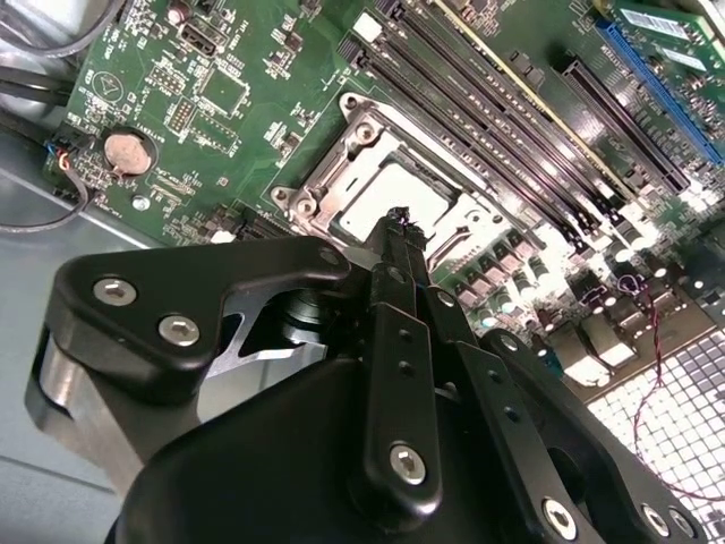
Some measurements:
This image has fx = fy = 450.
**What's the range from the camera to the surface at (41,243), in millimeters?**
About 193 millimeters from the camera.

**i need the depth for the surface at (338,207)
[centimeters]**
Roughly 21.6 centimeters from the viewpoint.

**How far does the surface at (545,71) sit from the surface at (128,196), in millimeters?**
Approximately 200 millimeters.

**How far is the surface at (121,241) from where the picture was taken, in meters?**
Close to 0.223 meters.

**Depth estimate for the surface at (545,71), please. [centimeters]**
18.6 centimeters or so.

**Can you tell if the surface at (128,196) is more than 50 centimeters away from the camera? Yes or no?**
no

